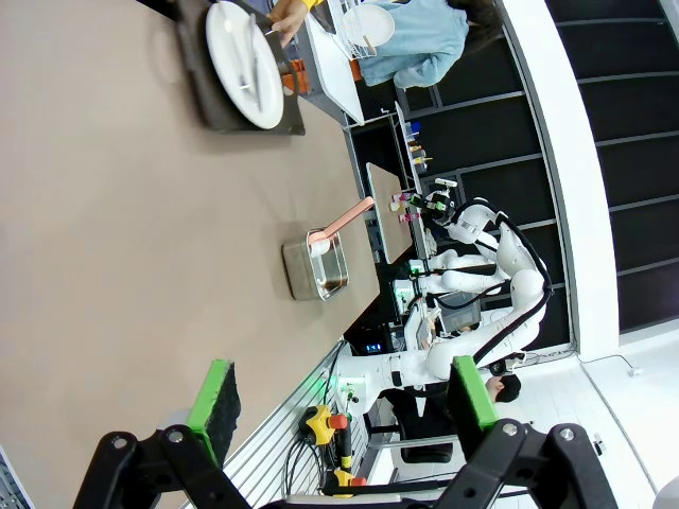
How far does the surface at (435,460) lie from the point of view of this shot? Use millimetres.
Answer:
Depth: 2589 millimetres.
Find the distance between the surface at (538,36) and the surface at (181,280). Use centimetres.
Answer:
Approximately 517.9 centimetres.
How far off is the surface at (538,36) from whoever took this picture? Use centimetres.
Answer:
Looks like 381.2 centimetres.
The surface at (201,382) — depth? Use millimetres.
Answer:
Roughly 404 millimetres.
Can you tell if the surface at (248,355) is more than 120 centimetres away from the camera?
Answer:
No
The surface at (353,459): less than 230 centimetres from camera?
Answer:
Yes
